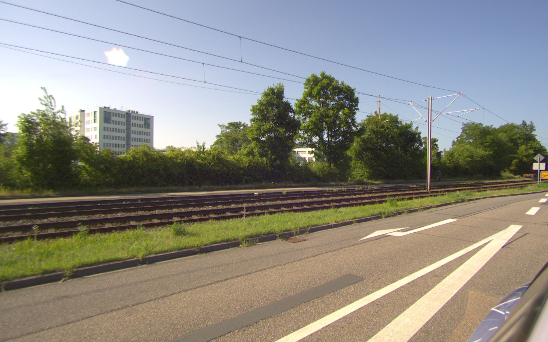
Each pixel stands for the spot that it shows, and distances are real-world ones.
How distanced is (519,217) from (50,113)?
2303 cm

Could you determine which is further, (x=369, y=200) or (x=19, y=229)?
(x=369, y=200)

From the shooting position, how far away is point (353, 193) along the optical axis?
61.6 ft

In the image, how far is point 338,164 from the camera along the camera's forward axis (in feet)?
104

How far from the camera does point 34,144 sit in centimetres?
1670

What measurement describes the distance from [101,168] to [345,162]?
23794mm

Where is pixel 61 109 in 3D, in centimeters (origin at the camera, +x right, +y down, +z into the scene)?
(-1247, -350, 1665)

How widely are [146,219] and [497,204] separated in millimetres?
14680

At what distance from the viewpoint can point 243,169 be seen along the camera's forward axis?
24845 millimetres

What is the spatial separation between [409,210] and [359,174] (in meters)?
25.4

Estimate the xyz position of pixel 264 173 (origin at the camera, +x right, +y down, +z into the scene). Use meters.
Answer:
(-0.89, 0.21, 25.90)

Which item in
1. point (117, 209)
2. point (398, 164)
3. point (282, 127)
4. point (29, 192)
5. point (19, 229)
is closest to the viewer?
point (19, 229)

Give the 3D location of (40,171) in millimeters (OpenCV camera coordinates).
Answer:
(-13552, 28, 16501)

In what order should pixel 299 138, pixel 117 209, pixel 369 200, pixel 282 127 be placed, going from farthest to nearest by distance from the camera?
pixel 299 138 > pixel 282 127 > pixel 369 200 > pixel 117 209

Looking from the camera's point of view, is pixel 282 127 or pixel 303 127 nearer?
pixel 282 127

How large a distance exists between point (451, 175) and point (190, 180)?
4698 centimetres

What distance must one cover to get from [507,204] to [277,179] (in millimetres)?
17243

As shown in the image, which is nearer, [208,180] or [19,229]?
[19,229]

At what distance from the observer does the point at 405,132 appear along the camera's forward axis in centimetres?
4001

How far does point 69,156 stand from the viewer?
17197mm

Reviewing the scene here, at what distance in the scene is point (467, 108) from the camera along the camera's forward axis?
20895mm

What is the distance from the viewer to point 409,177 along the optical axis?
40556mm

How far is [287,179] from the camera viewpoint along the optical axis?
1112 inches
